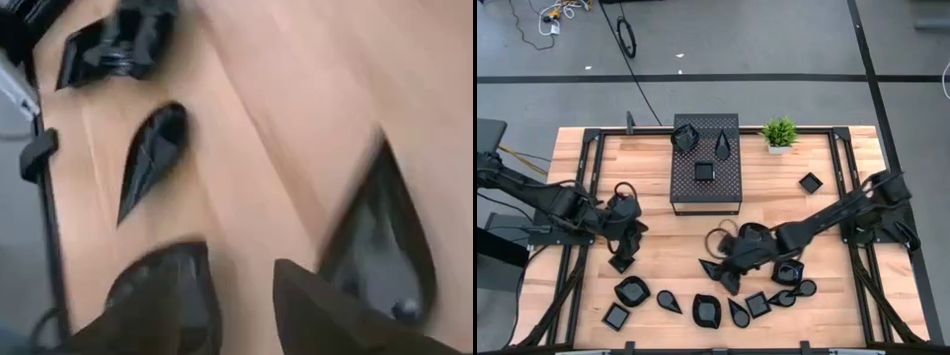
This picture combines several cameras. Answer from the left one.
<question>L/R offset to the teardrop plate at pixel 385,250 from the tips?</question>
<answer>7.2 cm to the right</answer>
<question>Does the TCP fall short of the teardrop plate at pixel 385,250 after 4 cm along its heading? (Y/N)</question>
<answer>Y</answer>
